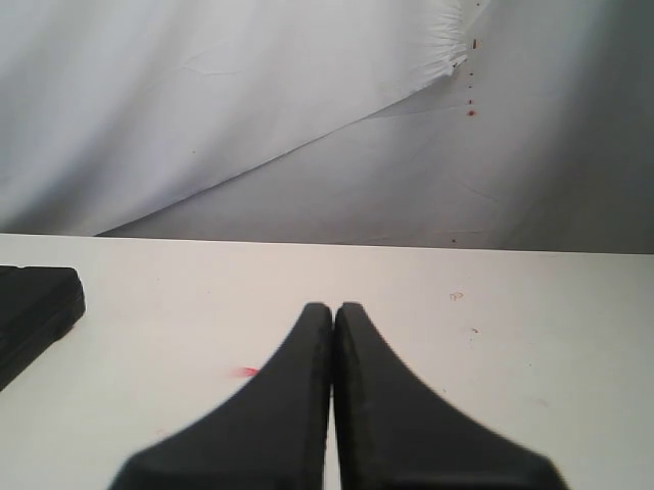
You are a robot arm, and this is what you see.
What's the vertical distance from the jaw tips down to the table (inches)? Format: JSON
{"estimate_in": 8.8}
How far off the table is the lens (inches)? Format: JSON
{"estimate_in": 11.9}
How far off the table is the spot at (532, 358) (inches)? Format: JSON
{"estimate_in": 0.0}
